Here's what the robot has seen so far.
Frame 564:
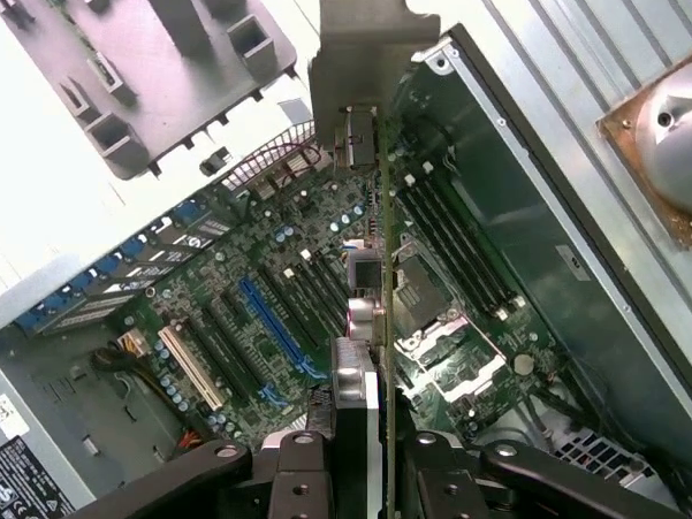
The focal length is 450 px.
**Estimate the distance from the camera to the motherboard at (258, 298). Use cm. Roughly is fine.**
~40 centimeters

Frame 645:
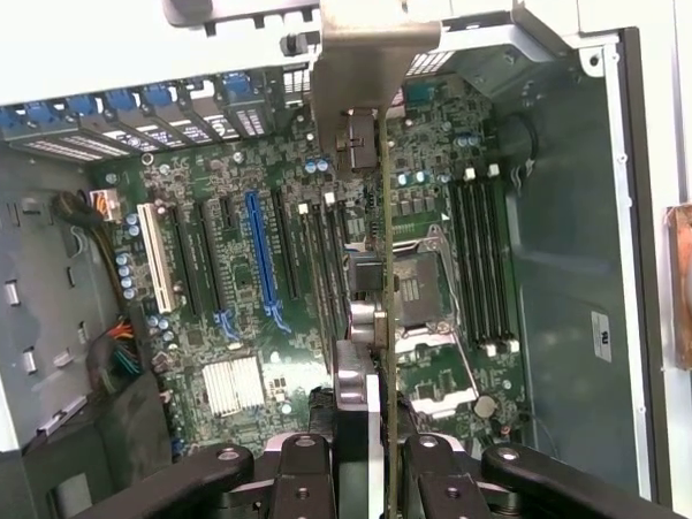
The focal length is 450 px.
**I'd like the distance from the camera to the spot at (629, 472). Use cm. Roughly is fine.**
~26 centimeters

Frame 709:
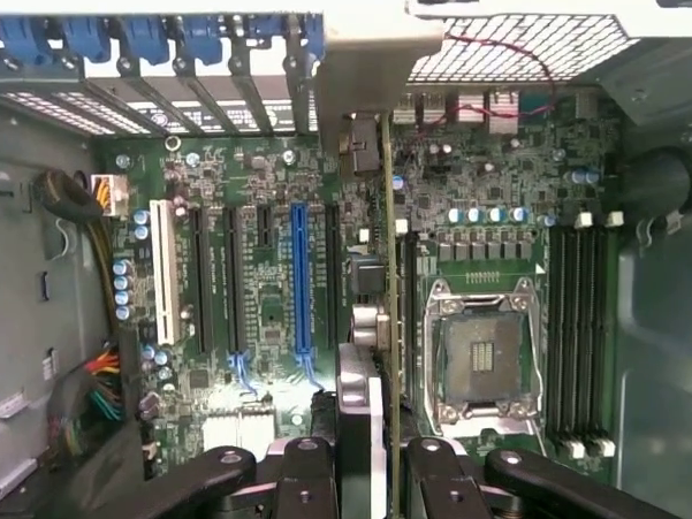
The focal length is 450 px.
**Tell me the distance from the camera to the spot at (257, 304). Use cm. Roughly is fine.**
~28 centimeters

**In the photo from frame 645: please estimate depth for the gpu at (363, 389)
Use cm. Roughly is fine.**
~12 centimeters

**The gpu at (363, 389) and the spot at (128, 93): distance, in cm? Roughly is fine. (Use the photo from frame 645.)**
~20 centimeters

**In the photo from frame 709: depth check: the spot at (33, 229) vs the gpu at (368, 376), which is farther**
the spot at (33, 229)

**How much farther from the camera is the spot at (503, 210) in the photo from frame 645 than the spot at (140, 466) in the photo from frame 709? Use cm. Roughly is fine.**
12 centimeters

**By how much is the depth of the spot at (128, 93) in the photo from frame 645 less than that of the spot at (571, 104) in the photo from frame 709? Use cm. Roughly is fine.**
5 centimeters

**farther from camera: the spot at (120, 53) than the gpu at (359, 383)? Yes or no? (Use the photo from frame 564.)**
yes

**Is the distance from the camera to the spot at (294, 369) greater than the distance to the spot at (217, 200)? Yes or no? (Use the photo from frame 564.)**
yes

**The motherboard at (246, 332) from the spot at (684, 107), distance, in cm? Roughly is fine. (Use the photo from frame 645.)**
~44 centimeters

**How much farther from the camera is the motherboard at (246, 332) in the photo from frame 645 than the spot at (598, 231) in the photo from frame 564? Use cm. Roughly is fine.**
10 centimeters

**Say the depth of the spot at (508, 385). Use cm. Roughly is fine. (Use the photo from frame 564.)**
~42 centimeters

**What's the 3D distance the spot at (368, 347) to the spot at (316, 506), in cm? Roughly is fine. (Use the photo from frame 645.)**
~6 centimeters

